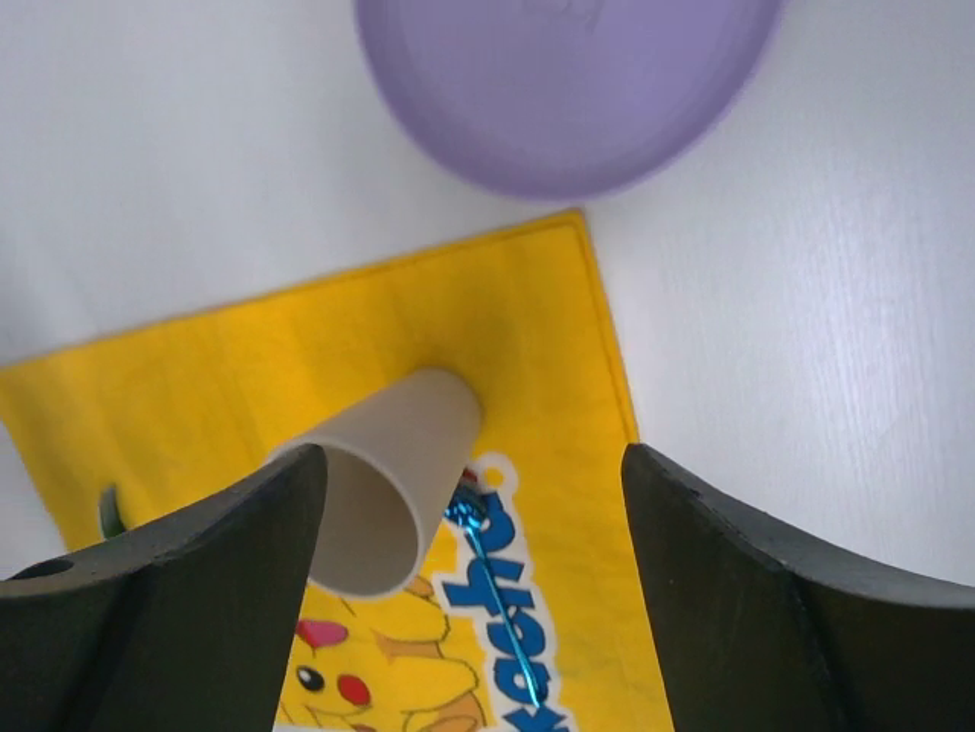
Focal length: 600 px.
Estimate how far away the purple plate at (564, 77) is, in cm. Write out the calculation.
Real span ≈ 16.8 cm
Edge pixels: (386, 100), (730, 100)
Span in pixels = 730 − 386 = 344 px
Depth = focal length × real span ÷ span in pixels = 600 × 16.8 ÷ 344 = 29.3 cm
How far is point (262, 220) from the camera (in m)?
0.375
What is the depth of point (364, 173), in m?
0.344
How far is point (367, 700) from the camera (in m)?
0.507
